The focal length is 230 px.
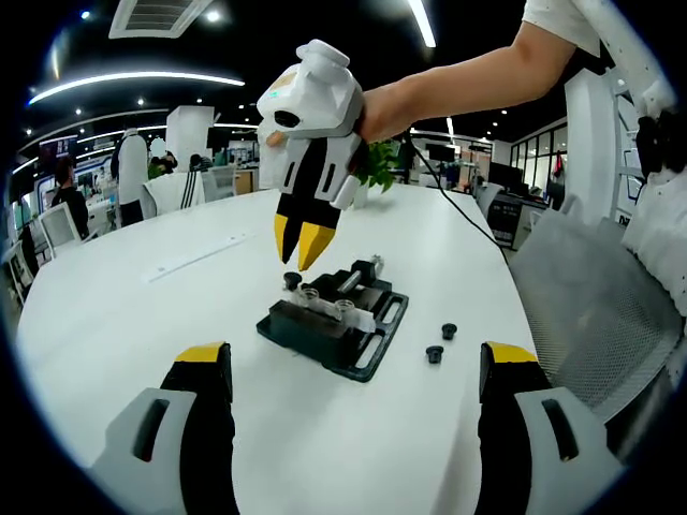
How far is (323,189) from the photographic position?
19.6cm

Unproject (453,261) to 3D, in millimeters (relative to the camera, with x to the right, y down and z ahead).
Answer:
(226, 23, 463)

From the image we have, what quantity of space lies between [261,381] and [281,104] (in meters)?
0.237

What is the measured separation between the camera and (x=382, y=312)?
28.2 cm

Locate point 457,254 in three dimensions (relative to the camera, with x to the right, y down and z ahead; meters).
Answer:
(0.254, 0.009, 0.497)

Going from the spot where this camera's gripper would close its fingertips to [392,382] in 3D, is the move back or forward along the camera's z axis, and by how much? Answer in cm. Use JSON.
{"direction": "forward", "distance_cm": 7.2}

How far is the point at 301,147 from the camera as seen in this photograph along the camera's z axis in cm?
20.9

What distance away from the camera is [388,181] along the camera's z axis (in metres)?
0.785

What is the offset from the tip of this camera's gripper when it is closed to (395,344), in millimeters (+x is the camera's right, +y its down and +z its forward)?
(47, 48, 123)

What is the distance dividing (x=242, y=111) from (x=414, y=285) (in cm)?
589.6

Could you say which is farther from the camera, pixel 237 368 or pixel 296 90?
pixel 237 368

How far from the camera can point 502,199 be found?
2.302 meters

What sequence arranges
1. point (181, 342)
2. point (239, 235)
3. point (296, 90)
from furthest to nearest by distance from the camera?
point (239, 235) → point (181, 342) → point (296, 90)

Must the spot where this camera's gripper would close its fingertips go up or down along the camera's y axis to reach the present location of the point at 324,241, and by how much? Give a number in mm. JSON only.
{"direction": "up", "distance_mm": 67}

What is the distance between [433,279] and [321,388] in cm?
28.0

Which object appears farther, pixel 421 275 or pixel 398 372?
pixel 421 275

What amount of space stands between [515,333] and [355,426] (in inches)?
9.85

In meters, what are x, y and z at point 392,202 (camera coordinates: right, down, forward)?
(0.192, -0.224, 1.019)

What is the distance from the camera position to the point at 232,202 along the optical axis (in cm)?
98.0

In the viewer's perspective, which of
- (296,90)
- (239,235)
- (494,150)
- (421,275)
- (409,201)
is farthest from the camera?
(494,150)

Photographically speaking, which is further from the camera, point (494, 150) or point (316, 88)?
point (494, 150)

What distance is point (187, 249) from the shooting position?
443 millimetres

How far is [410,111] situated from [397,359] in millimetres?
256

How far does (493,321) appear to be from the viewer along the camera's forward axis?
27.2cm

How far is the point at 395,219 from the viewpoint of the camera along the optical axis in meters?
0.755

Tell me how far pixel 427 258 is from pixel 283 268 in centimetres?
29.7

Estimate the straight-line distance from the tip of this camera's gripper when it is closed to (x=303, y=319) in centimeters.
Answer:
10.1
